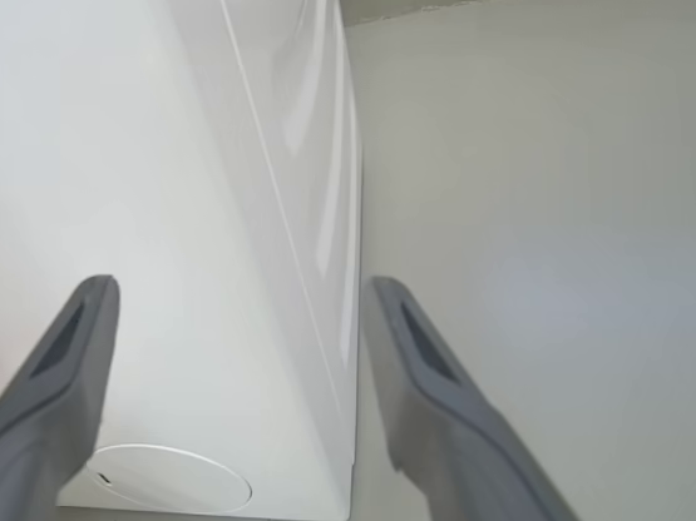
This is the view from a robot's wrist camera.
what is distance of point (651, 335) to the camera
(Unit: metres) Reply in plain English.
Relative to the camera, point (651, 335) sits at a depth of 0.493 m.
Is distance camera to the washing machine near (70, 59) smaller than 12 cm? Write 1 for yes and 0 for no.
0
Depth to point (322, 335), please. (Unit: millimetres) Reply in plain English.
From the lens, point (322, 335) is about 329 mm away.
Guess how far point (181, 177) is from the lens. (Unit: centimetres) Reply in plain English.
From where the picture was taken, point (181, 177) is about 18.4 cm away.
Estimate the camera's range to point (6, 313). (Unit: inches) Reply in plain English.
In this image, the depth of point (6, 313) is roughly 9.6 in.
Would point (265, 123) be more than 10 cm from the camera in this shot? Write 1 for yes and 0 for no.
1
